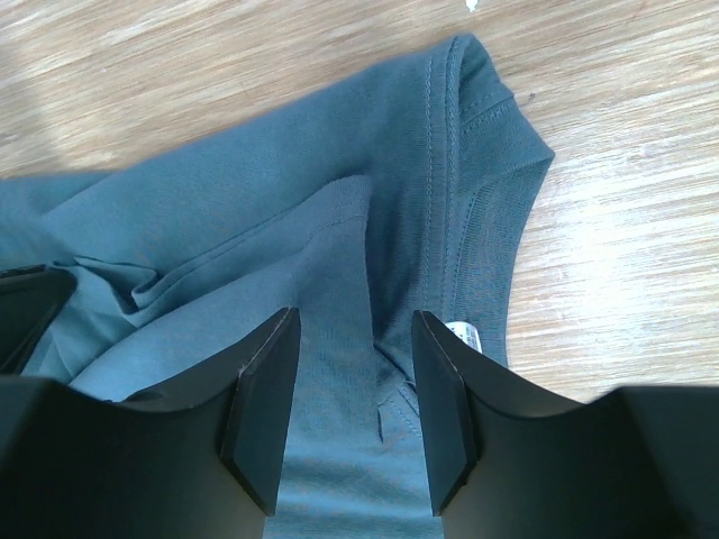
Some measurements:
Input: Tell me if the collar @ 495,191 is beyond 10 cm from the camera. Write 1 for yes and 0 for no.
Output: 1
